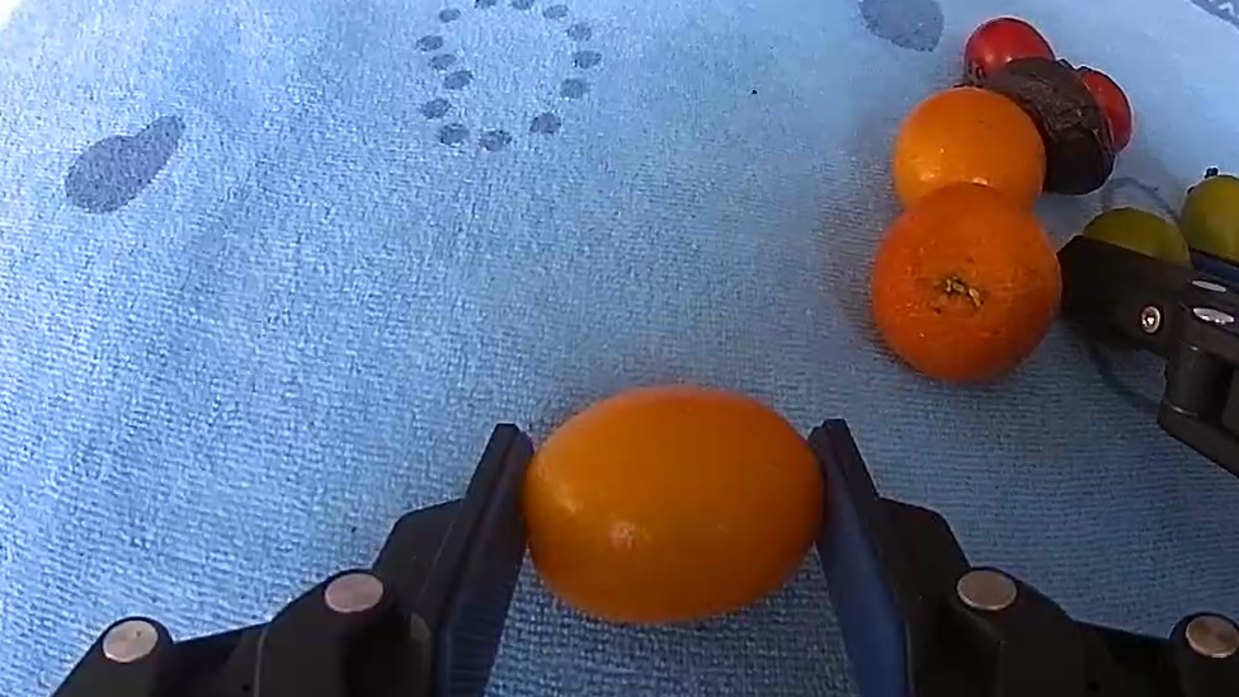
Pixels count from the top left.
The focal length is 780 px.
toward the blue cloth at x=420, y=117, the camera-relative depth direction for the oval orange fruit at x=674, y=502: farther
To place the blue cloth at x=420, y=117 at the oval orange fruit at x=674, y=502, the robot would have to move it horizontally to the right in the image.
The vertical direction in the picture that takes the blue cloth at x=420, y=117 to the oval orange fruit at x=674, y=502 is down.
